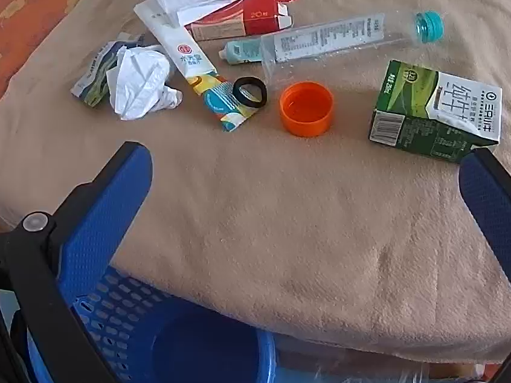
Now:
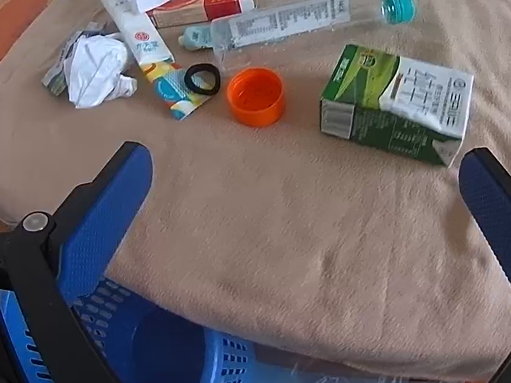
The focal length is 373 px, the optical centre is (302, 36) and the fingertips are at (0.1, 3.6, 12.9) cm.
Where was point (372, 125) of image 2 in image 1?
[417, 133]
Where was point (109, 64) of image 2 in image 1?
[157, 76]
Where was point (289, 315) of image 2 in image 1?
[352, 310]
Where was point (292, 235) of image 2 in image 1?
[350, 236]
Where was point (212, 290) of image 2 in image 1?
[277, 293]
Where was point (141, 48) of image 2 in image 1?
[185, 60]
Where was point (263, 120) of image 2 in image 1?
[314, 130]
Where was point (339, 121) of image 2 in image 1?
[388, 130]
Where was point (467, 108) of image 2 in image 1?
[499, 117]
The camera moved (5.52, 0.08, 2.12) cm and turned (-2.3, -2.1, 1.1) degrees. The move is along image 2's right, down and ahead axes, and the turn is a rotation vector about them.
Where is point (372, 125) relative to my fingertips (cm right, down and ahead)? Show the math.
Match in image 1: (417, 133)
Lens distortion: too large to triangulate
Depth by eye: about 26.4 cm
Right of the camera: about 5.1 cm
Down from the camera: about 6.6 cm
From the fingertips = (right, down, depth) - fingertips = (5.1, 6.6, 26.4) - (0.1, 3.6, 12.9) = (5.0, 3.0, 13.5) cm
Between the fingers? no
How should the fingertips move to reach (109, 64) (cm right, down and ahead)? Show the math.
Match in image 1: (157, 76)
Lens distortion: too large to triangulate
Depth by eye: about 30.2 cm
Right of the camera: about -17.3 cm
Down from the camera: about 2.5 cm
From the fingertips = (right, down, depth) - fingertips = (-17.3, 2.5, 30.2) - (0.1, 3.6, 12.9) = (-17.4, -1.1, 17.3) cm
Between the fingers? no
